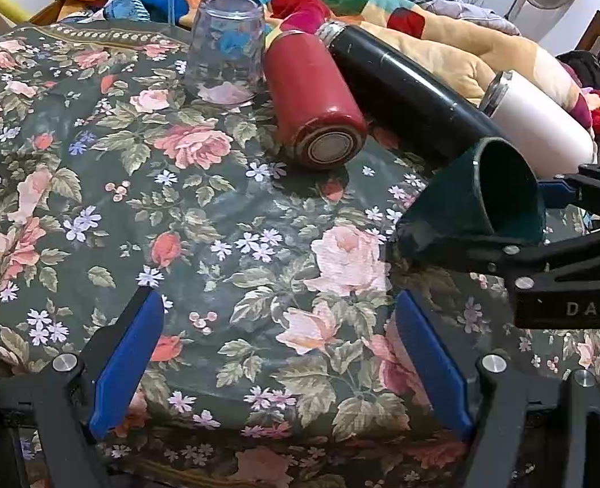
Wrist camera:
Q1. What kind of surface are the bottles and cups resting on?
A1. A dark floral cloth

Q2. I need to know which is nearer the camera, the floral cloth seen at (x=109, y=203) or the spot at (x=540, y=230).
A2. The spot at (x=540, y=230).

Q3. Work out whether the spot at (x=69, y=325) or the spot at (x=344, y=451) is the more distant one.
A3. The spot at (x=344, y=451).

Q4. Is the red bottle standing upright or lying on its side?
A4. Lying on its side

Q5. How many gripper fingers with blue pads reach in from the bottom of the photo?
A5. Two

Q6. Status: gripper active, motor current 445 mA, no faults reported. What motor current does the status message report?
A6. 445 mA

